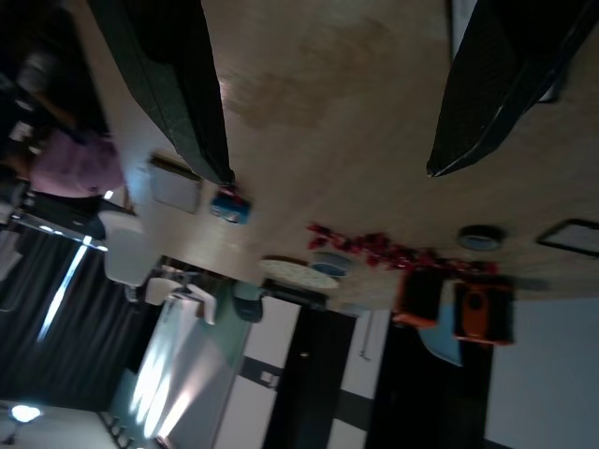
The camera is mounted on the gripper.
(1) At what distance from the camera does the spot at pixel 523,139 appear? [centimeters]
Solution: In this image, the depth of the spot at pixel 523,139 is roughly 26.5 cm.
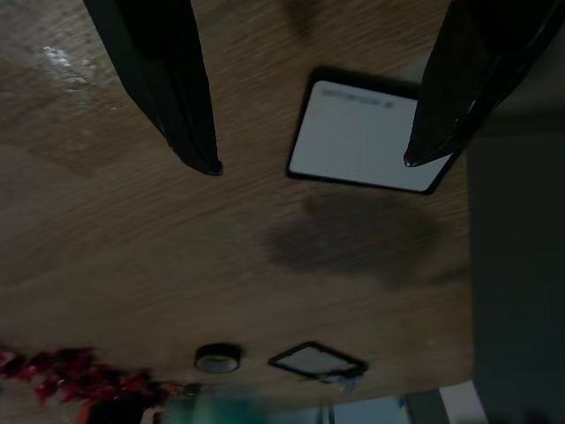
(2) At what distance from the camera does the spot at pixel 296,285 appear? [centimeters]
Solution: In this image, the depth of the spot at pixel 296,285 is roughly 29.0 cm.
